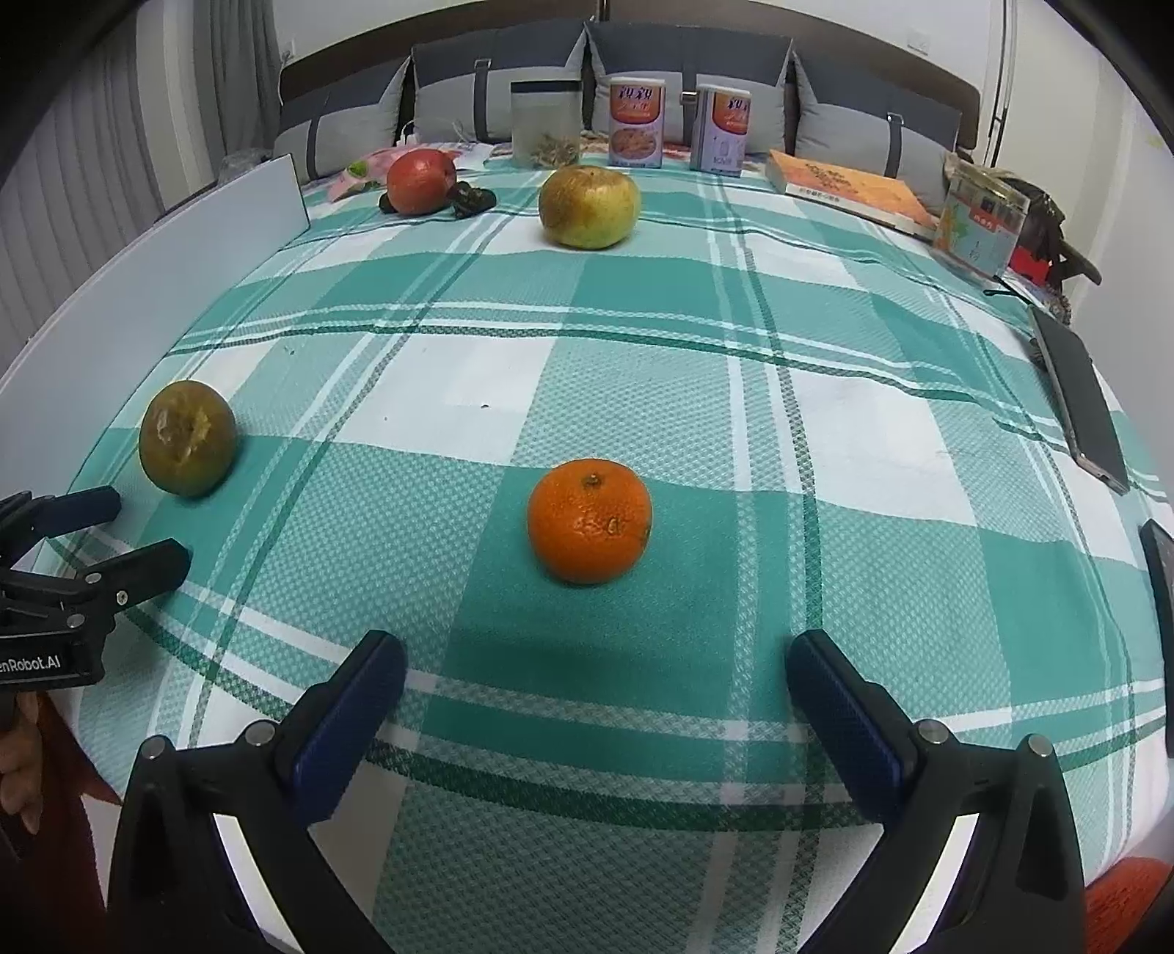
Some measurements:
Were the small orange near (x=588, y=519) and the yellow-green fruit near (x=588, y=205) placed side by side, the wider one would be the yellow-green fruit.
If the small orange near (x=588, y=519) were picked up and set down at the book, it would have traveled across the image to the right.
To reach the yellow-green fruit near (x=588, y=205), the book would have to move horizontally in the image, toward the left.
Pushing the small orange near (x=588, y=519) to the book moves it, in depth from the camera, farther
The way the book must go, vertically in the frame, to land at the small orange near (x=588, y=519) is down.
